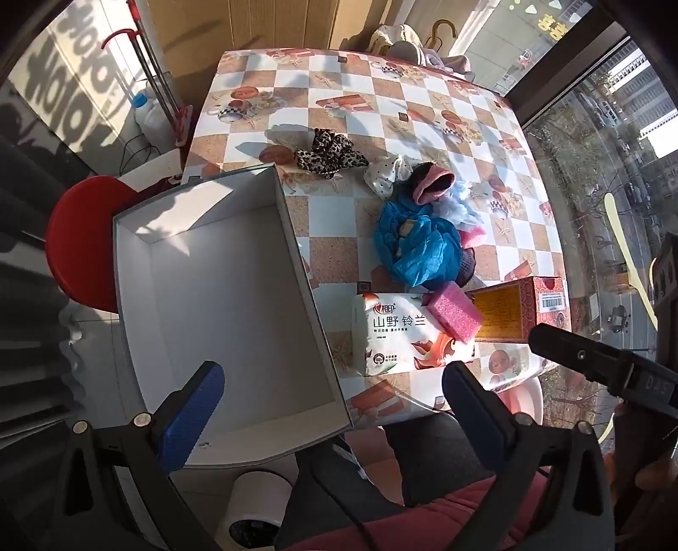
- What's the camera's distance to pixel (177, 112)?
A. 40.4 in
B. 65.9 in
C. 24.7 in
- C. 24.7 in
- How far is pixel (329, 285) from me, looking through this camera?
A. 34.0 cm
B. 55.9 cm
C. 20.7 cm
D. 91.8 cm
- A. 34.0 cm
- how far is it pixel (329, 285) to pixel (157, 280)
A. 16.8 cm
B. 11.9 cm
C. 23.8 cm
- C. 23.8 cm
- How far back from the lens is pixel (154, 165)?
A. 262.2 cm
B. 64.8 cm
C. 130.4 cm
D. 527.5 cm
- B. 64.8 cm
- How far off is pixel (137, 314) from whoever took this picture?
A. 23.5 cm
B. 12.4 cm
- A. 23.5 cm
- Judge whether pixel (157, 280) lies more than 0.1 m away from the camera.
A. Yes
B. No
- A. Yes
